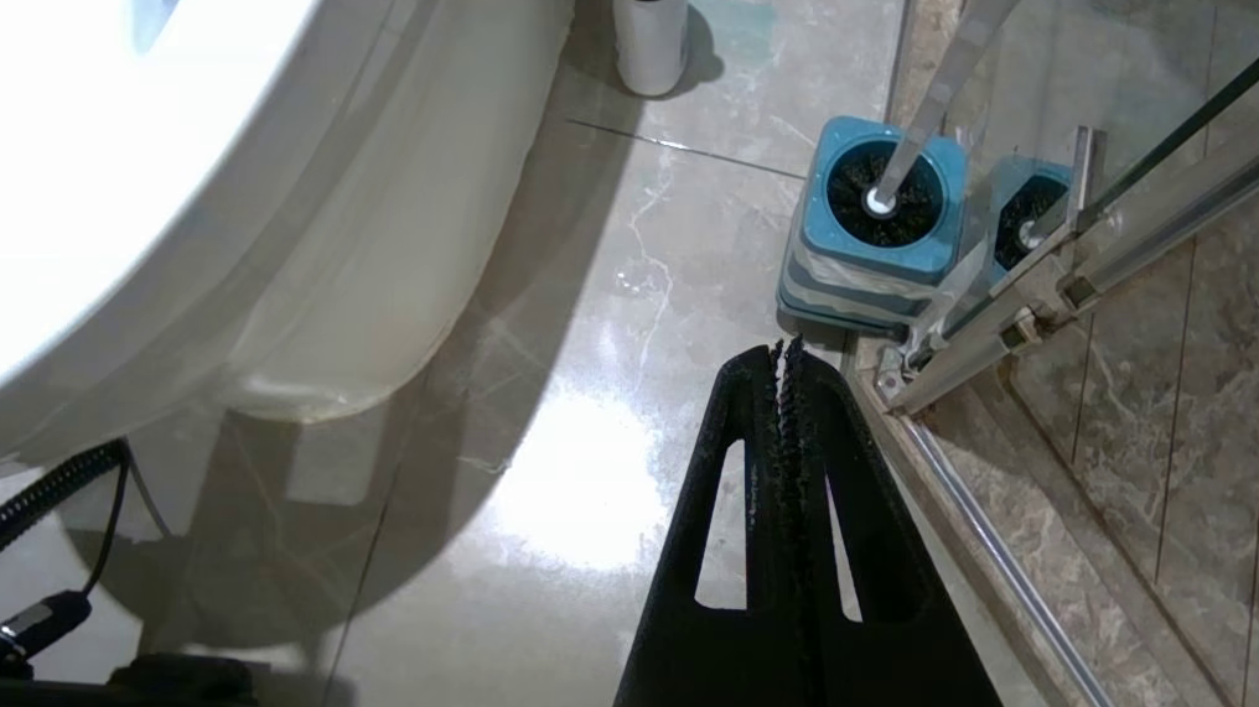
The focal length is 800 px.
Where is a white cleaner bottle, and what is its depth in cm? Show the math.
Pixel: (641, 73)
Edges: (616, 31), (685, 31)
Size in the image = 685 − 616 = 69 px
Real size ≈ 5.6 cm
Depth = focal length × real size / size in the image = 800 × 5.6 / 69 = 64.9 cm
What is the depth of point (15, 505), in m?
0.624
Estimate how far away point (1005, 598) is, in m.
0.605
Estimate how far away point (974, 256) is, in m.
0.486
